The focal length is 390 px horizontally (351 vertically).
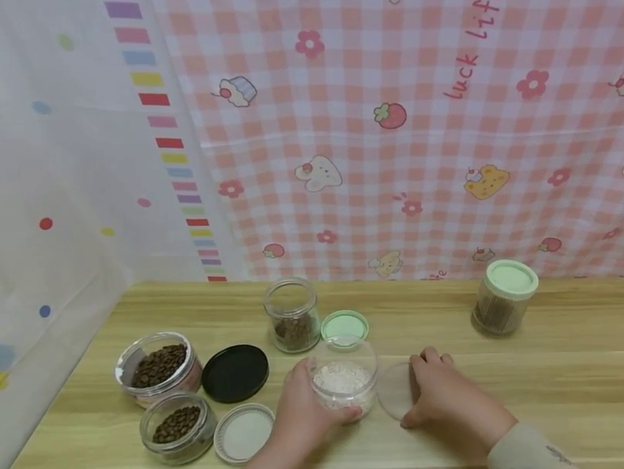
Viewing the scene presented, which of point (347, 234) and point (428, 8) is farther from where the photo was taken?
point (347, 234)

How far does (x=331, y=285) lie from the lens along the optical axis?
74.6cm

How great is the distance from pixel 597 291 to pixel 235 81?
2.426 feet

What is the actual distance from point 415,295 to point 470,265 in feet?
0.402

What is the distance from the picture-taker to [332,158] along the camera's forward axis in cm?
56.5

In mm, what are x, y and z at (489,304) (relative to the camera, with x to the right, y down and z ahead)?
(279, 123, 575)

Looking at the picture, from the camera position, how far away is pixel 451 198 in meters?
0.593

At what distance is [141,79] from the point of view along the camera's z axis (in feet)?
1.669

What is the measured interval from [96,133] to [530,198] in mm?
643

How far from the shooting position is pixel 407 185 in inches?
23.20

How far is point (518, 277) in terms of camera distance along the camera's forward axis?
555 millimetres

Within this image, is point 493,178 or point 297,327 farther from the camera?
point 297,327

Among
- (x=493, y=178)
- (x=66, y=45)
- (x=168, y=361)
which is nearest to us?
(x=66, y=45)

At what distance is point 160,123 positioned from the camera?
1.804 feet

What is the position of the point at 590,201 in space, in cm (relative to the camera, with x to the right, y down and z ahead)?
(46.1, -6.0, 57.6)

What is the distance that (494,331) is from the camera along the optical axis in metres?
0.597

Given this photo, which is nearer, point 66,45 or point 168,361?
point 66,45

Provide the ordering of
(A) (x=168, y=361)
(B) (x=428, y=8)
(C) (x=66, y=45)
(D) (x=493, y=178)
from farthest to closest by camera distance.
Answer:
(A) (x=168, y=361) → (D) (x=493, y=178) → (C) (x=66, y=45) → (B) (x=428, y=8)

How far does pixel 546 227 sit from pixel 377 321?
34.5cm

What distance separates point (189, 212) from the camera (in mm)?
671

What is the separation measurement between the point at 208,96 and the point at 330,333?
0.427 meters

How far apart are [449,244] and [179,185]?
0.460 metres

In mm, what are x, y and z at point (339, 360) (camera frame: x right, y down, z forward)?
(45, 221, 614)
